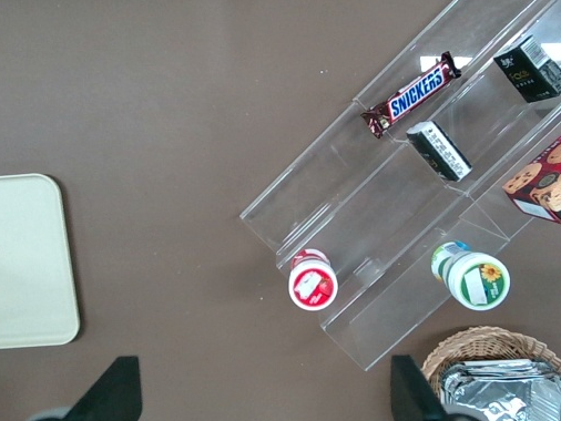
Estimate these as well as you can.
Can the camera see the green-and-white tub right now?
yes

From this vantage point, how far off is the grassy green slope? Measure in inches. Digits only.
not visible

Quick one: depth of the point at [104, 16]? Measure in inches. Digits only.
23.8

